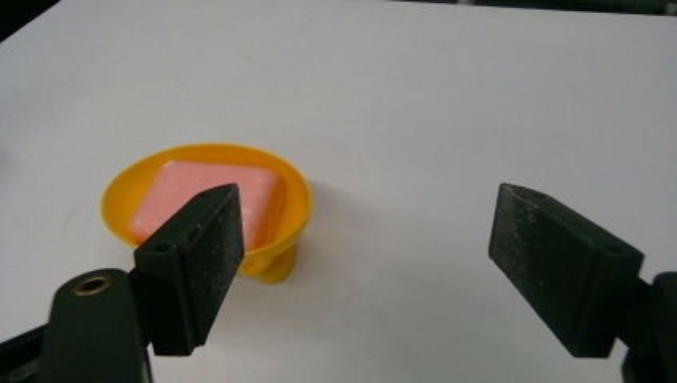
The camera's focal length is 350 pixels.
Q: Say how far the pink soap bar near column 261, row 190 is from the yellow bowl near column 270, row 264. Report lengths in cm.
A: 4.5
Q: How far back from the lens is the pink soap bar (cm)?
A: 19.3
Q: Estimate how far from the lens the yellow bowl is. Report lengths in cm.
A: 20.5
